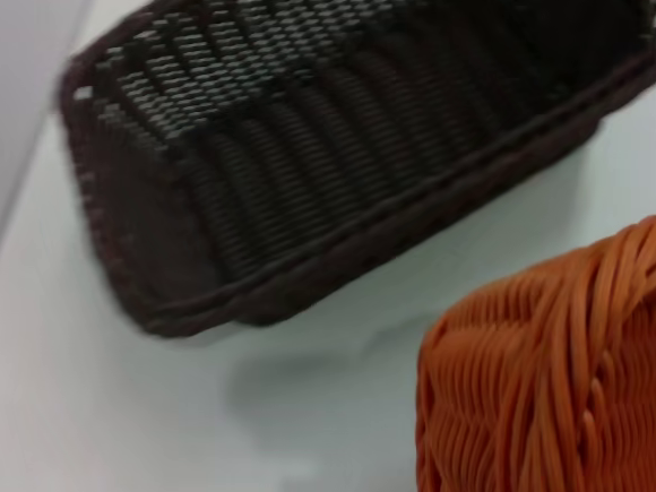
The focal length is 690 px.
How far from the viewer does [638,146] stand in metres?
0.403

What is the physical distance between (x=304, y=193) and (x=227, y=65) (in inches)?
4.31

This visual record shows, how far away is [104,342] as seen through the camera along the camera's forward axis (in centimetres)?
45.5

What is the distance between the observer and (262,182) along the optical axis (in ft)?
1.520

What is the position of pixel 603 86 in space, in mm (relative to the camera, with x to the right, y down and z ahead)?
(135, -78, 342)

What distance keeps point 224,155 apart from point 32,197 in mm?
157

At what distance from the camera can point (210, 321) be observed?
34.8 cm

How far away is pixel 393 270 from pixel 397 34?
17.0 cm

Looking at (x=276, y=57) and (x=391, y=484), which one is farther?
(x=276, y=57)

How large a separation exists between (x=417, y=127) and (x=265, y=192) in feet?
0.358

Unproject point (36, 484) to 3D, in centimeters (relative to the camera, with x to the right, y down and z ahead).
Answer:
(-18.0, 14.8, 42.8)

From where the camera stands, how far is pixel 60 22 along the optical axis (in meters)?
0.569

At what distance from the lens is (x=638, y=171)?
1.305 ft

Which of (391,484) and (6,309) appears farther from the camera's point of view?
(6,309)

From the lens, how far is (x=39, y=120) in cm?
56.0

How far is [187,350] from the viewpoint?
1.435 ft

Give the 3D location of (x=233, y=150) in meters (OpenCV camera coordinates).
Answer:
(-0.066, -0.066, 0.477)

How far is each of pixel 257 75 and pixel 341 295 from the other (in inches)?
6.81

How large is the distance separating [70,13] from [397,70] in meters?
0.292

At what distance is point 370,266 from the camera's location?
40.9 centimetres
